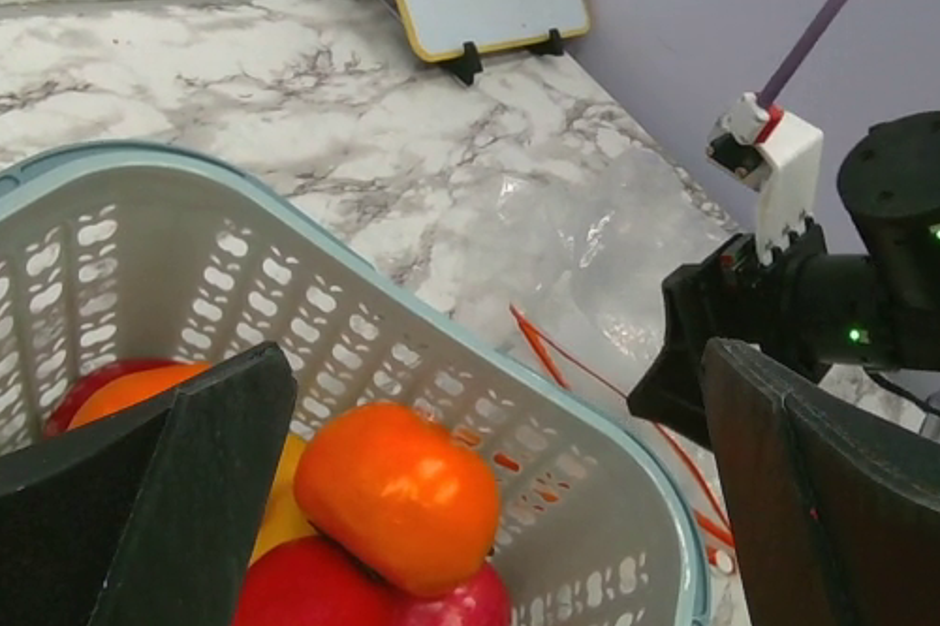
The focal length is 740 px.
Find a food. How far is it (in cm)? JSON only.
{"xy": [388, 485], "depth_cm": 27.8}
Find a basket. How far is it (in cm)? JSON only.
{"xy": [96, 254], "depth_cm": 29.3}
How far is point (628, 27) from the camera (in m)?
0.870
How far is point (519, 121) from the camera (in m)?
0.736
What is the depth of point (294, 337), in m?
0.333
